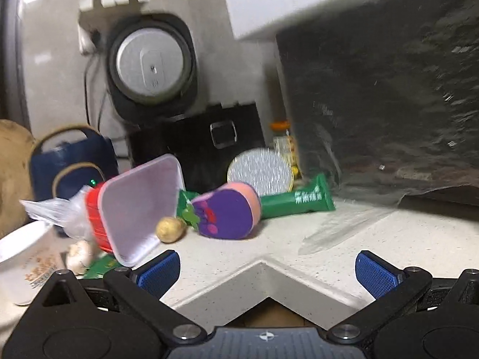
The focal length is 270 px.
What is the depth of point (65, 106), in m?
0.561
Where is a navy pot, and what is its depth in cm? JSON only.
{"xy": [70, 163], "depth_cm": 41.2}
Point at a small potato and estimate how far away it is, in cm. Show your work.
Location: (170, 229)
Endpoints: (161, 219), (179, 239)
Size in pixels = √((179 - 161)² + (239 - 219)²) = 27 px
True size ≈ 3.8 cm
Distance from the camera = focal length × true size / size in pixels = 270 × 3.8 / 27 = 38.0 cm
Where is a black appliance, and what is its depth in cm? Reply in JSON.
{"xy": [426, 95], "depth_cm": 22.4}
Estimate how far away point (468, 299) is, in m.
0.071
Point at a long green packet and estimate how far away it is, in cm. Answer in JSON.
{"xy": [295, 198], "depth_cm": 37.4}
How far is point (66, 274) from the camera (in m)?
0.072
